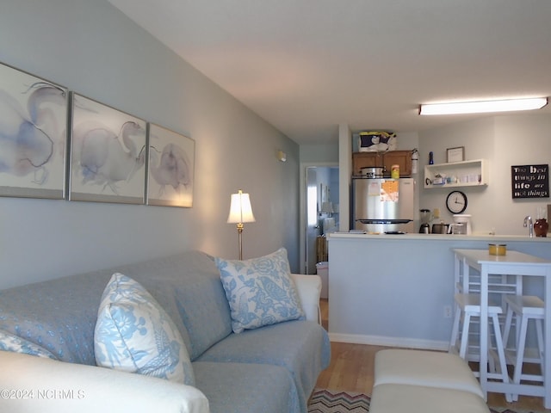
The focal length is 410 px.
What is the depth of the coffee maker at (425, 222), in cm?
578.9
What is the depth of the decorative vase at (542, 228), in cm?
363.5
